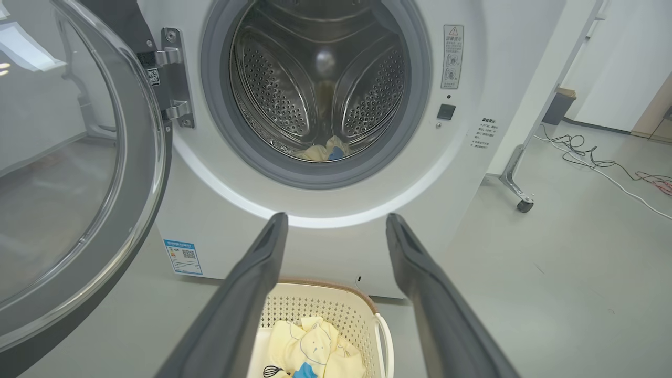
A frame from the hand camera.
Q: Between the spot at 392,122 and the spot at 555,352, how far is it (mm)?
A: About 674 mm.
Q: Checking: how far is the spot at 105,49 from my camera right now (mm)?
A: About 202 mm.
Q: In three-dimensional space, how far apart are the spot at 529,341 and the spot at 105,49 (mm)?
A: About 905 mm.
